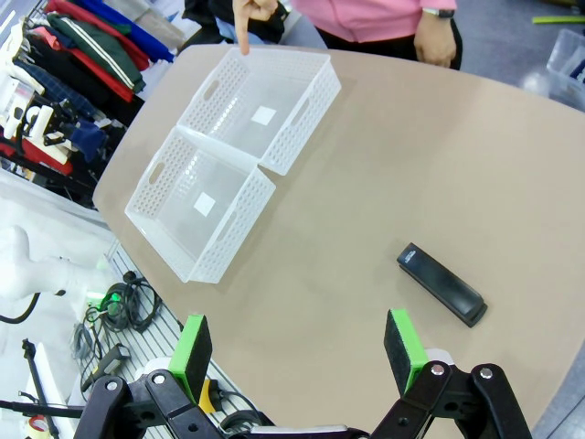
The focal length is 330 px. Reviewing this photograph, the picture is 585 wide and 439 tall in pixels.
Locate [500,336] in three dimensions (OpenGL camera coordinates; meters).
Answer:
(0.236, -0.125, -0.311)

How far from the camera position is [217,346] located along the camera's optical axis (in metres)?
0.504

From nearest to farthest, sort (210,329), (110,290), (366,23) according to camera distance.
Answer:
(210,329)
(366,23)
(110,290)

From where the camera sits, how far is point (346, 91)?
54.1 centimetres

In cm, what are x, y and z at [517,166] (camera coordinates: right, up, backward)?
(29.2, 7.6, -35.7)

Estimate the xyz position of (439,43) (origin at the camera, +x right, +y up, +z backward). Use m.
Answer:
(0.274, 0.342, -0.514)

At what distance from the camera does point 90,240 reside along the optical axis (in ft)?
6.112

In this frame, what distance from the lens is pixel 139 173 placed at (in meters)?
0.813

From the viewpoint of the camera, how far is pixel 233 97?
27.20 inches

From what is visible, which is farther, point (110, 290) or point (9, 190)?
point (9, 190)

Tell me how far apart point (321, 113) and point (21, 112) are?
0.638 metres

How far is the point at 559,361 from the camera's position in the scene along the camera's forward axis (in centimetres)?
26.1

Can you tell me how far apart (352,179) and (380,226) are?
0.088 m

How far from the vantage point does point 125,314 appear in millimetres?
841

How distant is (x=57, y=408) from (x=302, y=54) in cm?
90.1

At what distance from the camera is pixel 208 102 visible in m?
0.669

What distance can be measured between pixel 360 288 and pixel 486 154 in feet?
0.816

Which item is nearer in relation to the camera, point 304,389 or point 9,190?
point 304,389

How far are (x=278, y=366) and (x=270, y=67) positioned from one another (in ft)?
1.833

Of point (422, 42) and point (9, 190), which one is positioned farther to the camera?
point (9, 190)

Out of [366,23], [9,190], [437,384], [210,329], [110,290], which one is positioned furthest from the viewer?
[9,190]

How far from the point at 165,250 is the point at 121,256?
0.539m

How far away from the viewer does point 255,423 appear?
545 mm
